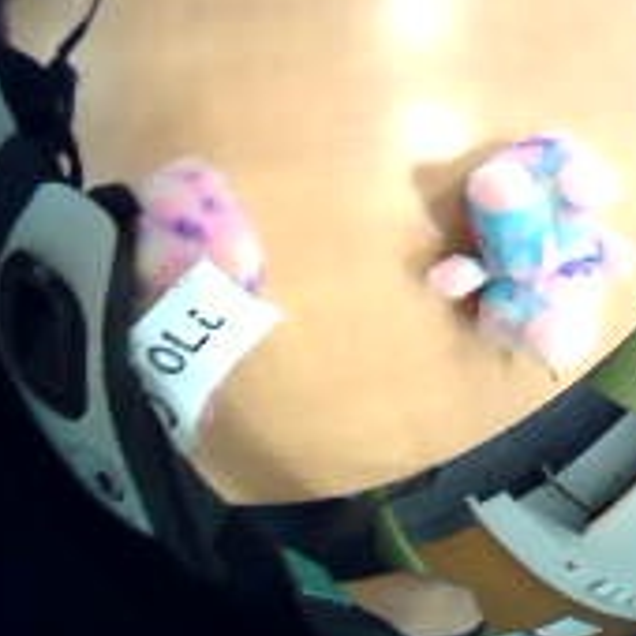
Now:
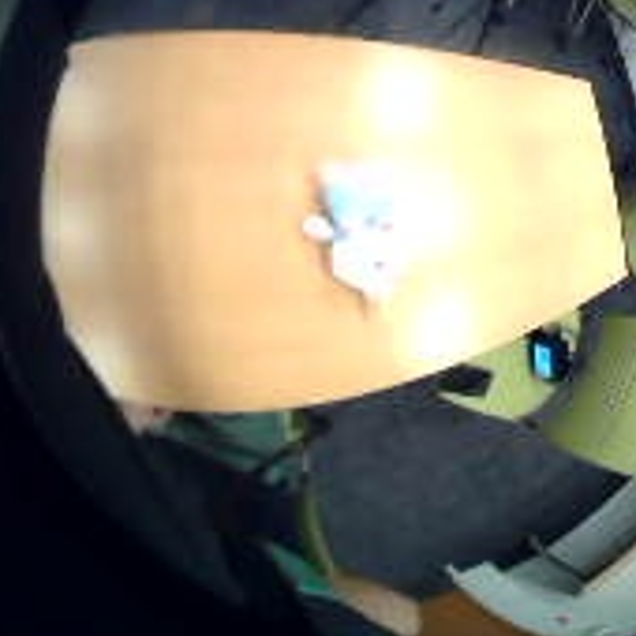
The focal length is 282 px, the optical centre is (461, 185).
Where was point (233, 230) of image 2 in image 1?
[272, 292]
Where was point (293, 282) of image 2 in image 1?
[405, 349]
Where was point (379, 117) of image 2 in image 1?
[538, 29]
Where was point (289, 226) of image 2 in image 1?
[392, 262]
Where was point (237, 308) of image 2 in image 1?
[312, 407]
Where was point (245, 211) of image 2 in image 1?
[288, 251]
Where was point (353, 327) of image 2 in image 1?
[490, 376]
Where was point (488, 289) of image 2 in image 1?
[629, 283]
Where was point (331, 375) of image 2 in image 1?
[455, 433]
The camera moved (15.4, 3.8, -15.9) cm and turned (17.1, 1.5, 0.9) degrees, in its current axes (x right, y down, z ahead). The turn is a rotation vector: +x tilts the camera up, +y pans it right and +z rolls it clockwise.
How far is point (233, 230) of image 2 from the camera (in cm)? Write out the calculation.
Match in image 1: (272, 292)
Lens distortion: too large to triangulate
Depth by eye ≈ 25.3 cm
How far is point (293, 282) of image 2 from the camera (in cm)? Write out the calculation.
Match in image 1: (405, 349)
Lens distortion: too large to triangulate
Depth by eye ≈ 28.2 cm
